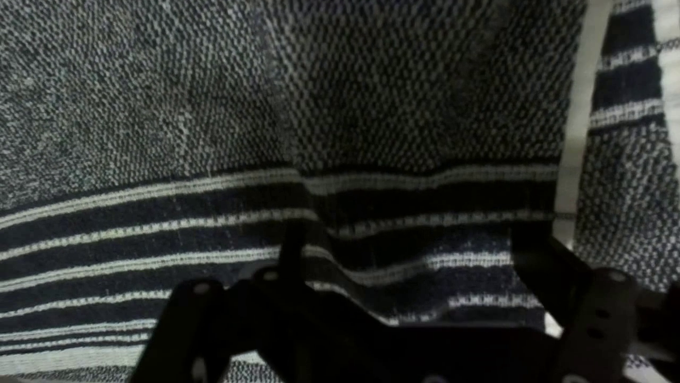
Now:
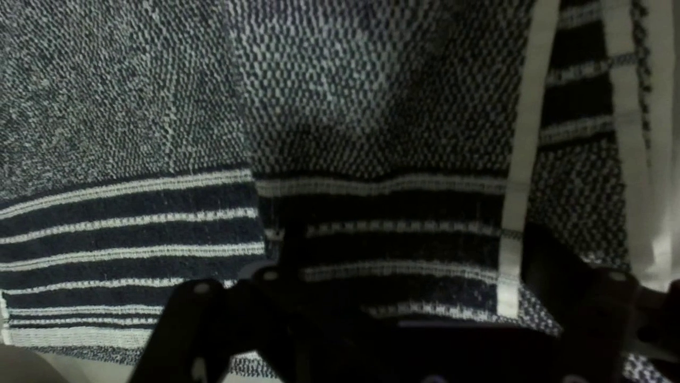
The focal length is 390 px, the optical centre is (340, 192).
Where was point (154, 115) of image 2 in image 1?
[166, 114]
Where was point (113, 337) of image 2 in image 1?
[117, 356]
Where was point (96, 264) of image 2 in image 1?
[95, 279]
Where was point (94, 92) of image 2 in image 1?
[90, 91]
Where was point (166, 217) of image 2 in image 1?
[178, 224]
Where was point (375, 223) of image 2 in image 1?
[422, 217]
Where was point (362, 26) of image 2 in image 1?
[422, 14]
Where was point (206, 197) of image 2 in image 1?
[227, 200]
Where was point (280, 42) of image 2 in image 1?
[328, 32]
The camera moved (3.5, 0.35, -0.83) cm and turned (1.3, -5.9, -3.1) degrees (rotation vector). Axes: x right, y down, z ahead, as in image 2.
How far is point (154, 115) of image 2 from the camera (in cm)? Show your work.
Same point in image 1: (166, 114)
Lens distortion: small
Without the rotation = (166, 114) rotated by (-1.3, 5.9, 3.1) degrees = (217, 118)
Disparity in x = 217 - 154 = 63 px
Pixels from centre = 217 - 340 = -123 px
Depth = (focal length × move right - pixels from centre × move ahead) / disparity = (390 × 3.5 - (-123) × (-0.83)) / 63 = (1365 - 102.09) / 63 = 1262.91 / 63 = 20.0 cm
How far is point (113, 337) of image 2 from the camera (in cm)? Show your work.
Same point in image 1: (117, 356)
Lens distortion: small
Without the rotation = (117, 356) rotated by (-1.3, 5.9, 3.1) degrees = (158, 347)
Disparity in x = 158 - 113 = 45 px
Pixels from centre = 158 - 340 = -182 px
Depth = (focal length × move right - pixels from centre × move ahead) / disparity = (390 × 3.5 - (-182) × (-0.83)) / 45 = (1365 - 151.06) / 45 = 1213.94 / 45 = 27.0 cm
